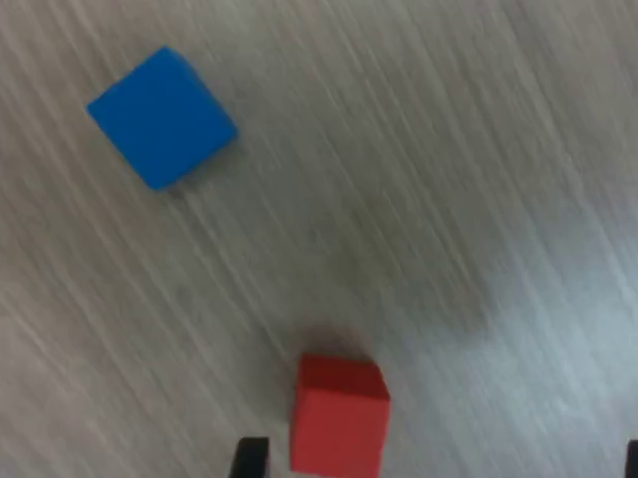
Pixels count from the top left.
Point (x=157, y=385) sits 19 cm from the camera.
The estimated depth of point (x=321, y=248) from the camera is 18 cm.
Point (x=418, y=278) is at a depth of 19 cm.
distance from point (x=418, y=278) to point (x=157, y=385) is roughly 9 cm
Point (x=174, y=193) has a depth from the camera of 18 cm.
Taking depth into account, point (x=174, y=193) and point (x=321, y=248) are 5 cm apart.
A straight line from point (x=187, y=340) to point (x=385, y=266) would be 6 cm long.
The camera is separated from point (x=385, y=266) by 19 cm.
